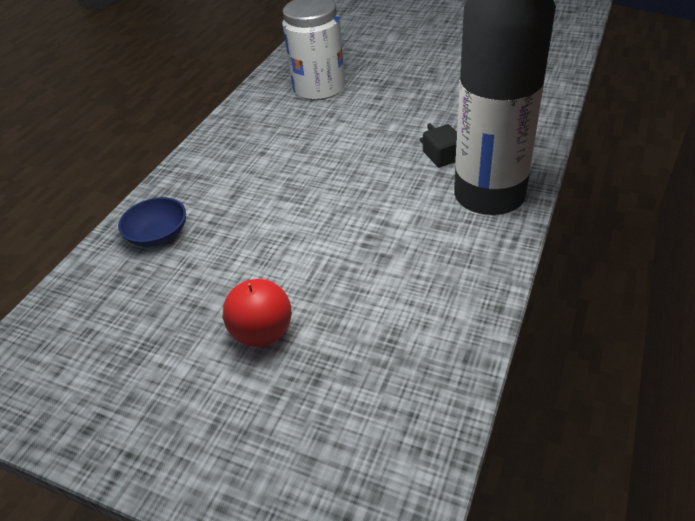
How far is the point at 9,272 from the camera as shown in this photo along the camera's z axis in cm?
169.0

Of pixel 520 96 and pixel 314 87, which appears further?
pixel 314 87

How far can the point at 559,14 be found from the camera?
110.5cm

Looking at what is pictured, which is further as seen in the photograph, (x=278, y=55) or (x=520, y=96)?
(x=278, y=55)

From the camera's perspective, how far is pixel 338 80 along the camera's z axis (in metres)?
0.947

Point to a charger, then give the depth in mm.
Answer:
(440,144), 792 mm

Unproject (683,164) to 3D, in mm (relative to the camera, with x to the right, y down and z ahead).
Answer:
(773, -221, 1419)

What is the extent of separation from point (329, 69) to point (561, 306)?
0.847 metres

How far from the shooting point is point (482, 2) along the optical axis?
58.3 centimetres

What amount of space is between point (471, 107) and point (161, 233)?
0.397 metres

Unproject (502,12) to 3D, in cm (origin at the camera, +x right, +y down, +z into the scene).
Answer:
(14.4, -23.1, 57.4)

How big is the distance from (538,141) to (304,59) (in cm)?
35.6

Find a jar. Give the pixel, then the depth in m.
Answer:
(314, 48), 0.894 m

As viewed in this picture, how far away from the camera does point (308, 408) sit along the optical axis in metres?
0.570

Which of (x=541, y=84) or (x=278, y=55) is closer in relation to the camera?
(x=541, y=84)

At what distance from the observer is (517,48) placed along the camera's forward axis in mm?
590

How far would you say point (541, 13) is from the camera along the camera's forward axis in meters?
0.577

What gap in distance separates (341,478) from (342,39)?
0.823 metres

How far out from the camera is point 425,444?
53.5 centimetres
